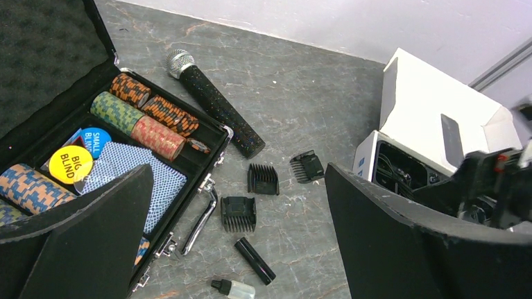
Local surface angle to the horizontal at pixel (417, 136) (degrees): 4 deg
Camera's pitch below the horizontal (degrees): 51 deg
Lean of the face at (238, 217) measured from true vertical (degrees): 80 deg
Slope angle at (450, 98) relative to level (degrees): 53 deg
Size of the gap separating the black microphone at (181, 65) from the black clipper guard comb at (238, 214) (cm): 7 cm
